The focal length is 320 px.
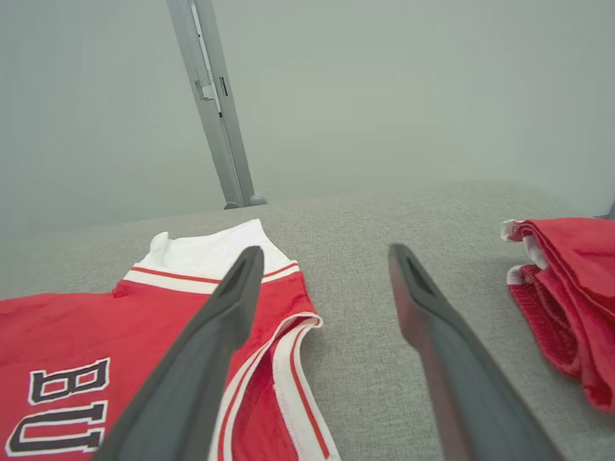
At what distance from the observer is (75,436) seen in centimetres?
18.2

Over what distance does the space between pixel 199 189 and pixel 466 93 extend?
61.6 centimetres

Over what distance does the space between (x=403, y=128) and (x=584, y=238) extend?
21.20 inches

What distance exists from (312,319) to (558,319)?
0.17 m

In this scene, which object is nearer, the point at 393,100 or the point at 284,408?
the point at 284,408

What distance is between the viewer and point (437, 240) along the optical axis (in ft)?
1.04

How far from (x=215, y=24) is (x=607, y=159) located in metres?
0.93

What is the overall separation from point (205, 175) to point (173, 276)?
48.5 centimetres

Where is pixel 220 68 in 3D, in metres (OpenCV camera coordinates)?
(-0.169, -0.317, 0.616)

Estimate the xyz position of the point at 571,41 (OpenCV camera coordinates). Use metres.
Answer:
(0.523, -0.375, 0.591)

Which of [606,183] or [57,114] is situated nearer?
[57,114]

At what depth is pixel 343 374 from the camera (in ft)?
0.68

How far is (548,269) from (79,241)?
19.63 inches

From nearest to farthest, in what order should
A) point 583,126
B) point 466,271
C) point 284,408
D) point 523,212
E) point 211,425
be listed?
1. point 211,425
2. point 284,408
3. point 466,271
4. point 523,212
5. point 583,126

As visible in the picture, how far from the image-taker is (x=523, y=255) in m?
0.29

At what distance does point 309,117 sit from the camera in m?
0.67

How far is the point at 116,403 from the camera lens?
0.19 meters

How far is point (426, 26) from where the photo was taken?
581 mm

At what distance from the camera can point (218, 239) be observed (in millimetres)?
338

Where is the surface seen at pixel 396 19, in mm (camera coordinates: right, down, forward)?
(166, -392, 576)

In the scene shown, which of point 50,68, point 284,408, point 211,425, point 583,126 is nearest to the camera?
point 211,425

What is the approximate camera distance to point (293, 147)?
0.70 m
